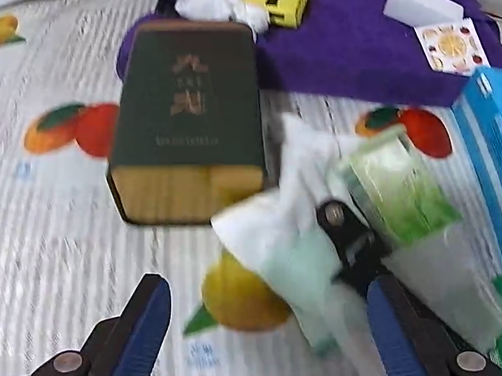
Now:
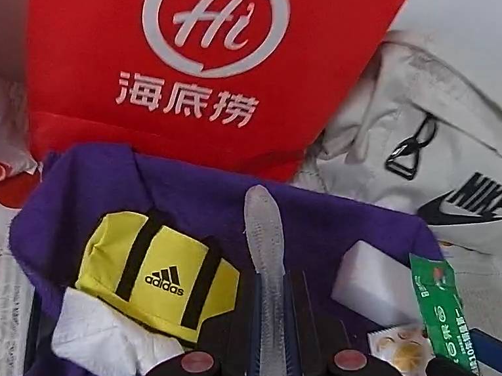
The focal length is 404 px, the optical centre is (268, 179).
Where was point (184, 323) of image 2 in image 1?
[268, 2]
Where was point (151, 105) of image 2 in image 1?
out of view
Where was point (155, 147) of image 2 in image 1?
out of view
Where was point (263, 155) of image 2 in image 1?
out of view
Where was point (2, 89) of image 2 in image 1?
out of view
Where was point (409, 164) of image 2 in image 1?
out of view
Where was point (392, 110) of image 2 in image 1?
out of view
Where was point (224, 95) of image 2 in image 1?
out of view
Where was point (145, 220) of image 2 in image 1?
out of view
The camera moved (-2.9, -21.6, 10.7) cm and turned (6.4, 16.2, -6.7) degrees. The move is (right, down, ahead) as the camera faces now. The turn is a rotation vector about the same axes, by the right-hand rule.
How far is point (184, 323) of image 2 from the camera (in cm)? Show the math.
Match in image 1: (268, 2)
Lens distortion: too large to triangulate
Depth by eye ≈ 23.9 cm
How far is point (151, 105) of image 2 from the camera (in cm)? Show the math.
Match in image 1: out of view, so can't triangulate
Depth by eye ≈ 26.3 cm
